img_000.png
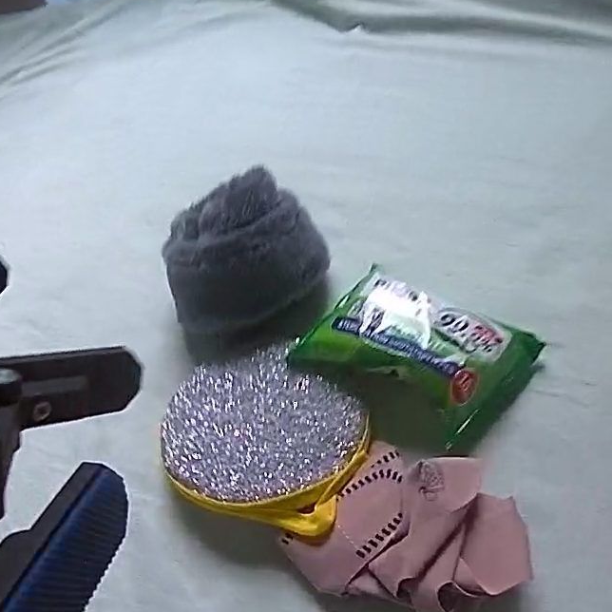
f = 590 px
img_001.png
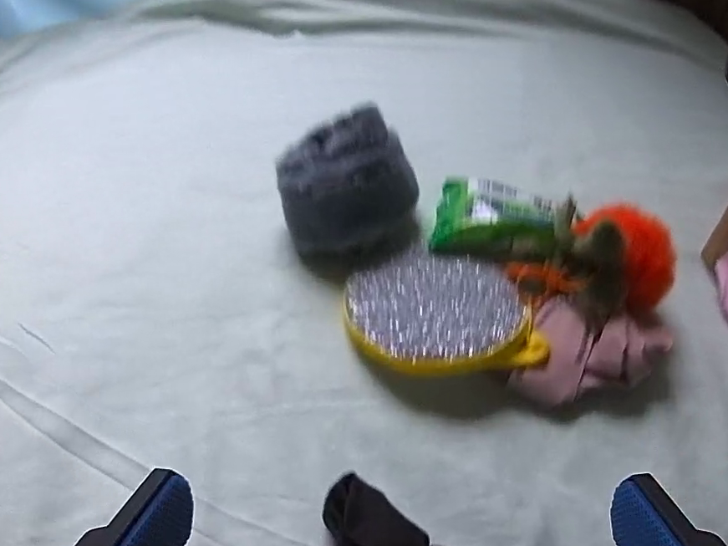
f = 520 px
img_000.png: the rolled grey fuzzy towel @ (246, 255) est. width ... 0.08 m.
